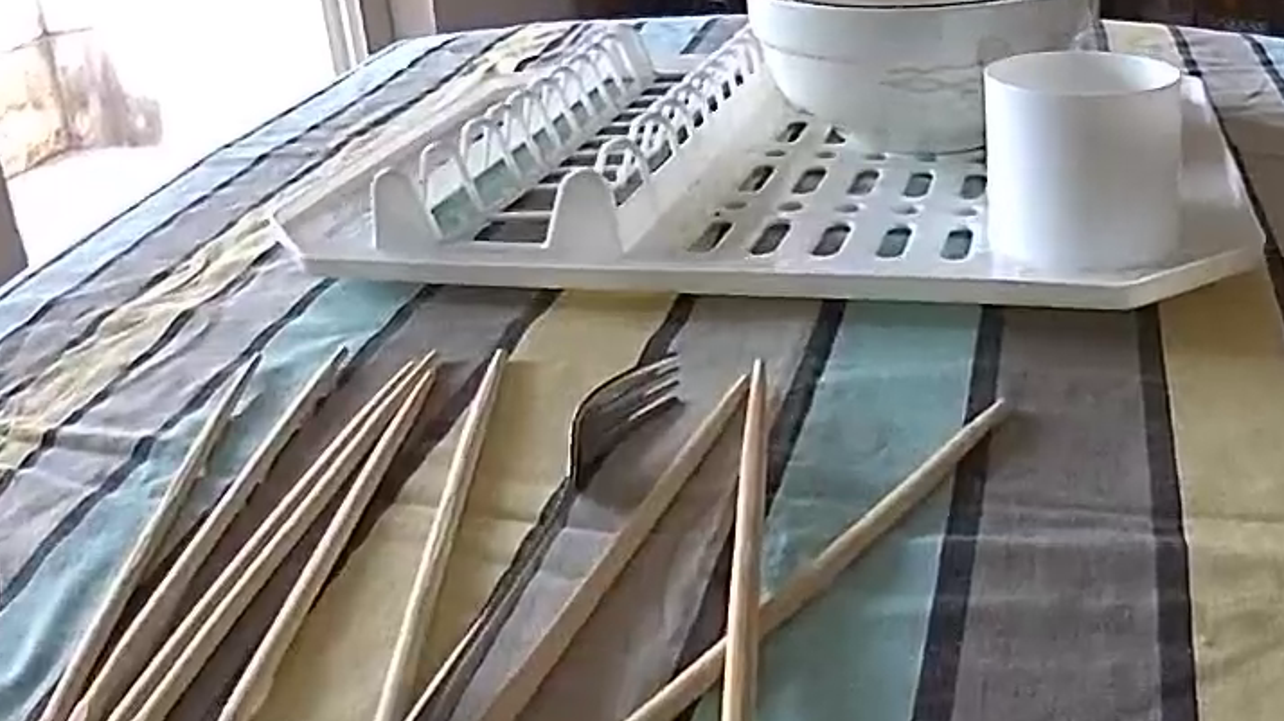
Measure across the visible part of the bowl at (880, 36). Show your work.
Real size ~ 12.5 cm
Opposite edges: (761, 47), (1065, 47)
Apparent size = 1065 - 761 = 304 px
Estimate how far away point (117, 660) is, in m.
0.23
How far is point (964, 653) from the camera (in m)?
0.23
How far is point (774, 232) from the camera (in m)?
0.41
